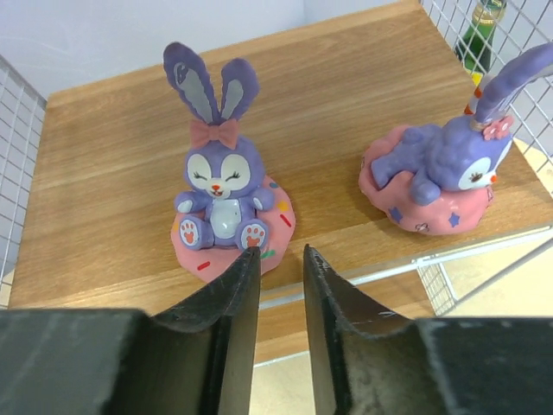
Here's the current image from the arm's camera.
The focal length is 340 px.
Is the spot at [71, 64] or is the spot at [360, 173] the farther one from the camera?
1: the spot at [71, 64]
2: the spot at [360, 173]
1

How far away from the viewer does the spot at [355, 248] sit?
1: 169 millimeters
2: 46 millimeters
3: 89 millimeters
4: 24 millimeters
1

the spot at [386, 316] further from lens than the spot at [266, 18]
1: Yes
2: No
2

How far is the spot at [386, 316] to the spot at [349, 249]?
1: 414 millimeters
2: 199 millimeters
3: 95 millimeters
3

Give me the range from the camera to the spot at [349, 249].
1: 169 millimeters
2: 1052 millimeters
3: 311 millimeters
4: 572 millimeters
1

